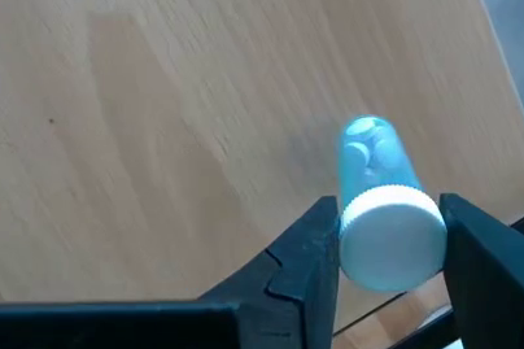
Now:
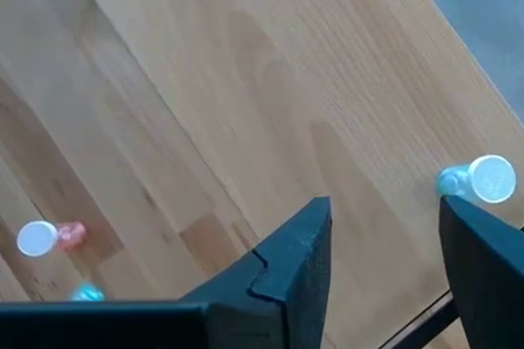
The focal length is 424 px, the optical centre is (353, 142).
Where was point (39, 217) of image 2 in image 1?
out of view
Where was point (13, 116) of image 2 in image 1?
out of view
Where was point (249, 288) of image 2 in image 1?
on the gripper
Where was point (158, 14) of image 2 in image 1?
out of view
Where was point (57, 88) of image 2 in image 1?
out of view
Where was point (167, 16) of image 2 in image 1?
out of view
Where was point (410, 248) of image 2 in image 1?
hidden
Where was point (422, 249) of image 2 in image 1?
hidden
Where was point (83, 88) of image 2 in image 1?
out of view
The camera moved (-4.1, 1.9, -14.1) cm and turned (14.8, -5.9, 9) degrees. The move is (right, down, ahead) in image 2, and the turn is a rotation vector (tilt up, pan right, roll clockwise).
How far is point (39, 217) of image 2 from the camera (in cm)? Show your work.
Same point in image 1: out of view, so can't triangulate
Estimated depth: about 38.2 cm
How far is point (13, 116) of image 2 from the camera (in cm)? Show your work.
Same point in image 1: out of view, so can't triangulate
Estimated depth: about 39.1 cm
